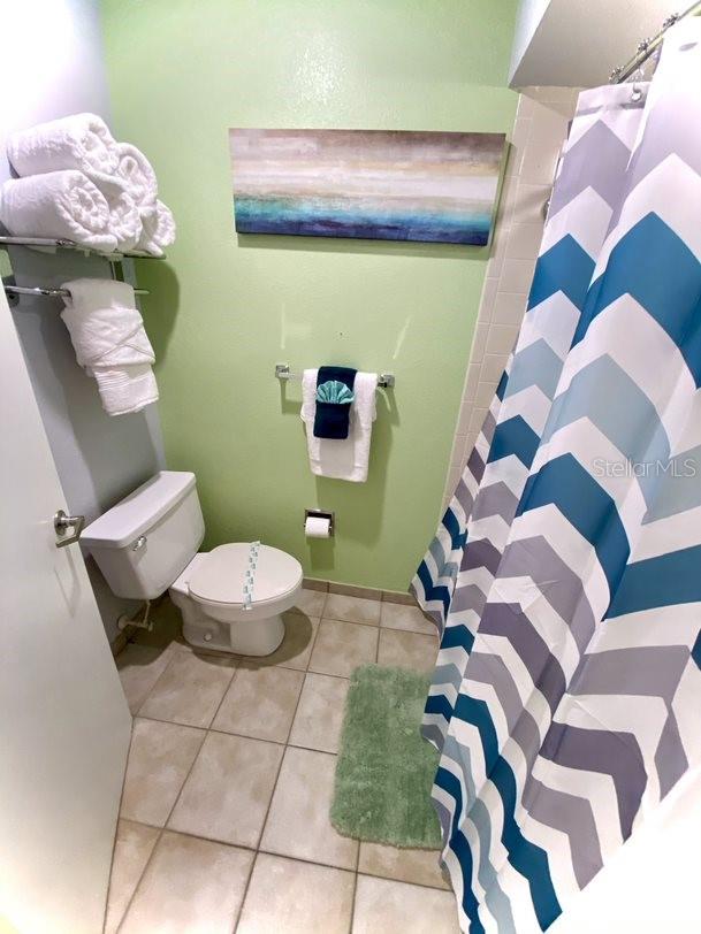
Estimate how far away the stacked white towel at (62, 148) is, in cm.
98.7
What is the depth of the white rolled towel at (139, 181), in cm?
116.0
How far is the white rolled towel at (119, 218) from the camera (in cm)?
111.9
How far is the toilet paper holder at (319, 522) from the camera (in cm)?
186.5
